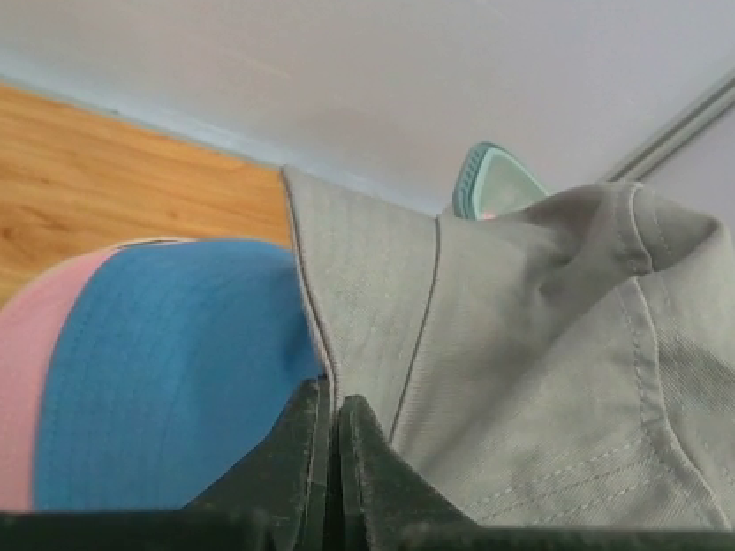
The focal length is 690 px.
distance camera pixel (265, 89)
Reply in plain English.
26.1 inches or so.
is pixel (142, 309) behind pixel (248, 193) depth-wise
nope
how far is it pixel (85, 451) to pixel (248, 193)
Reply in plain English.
The distance is about 18.3 inches.
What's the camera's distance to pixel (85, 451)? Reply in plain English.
Its depth is about 8.4 inches.
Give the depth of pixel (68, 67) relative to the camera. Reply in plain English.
22.7 inches from the camera.
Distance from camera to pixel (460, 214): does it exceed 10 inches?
yep
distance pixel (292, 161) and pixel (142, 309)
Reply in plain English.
About 20.7 inches, straight-line.
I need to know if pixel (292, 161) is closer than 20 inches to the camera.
nope
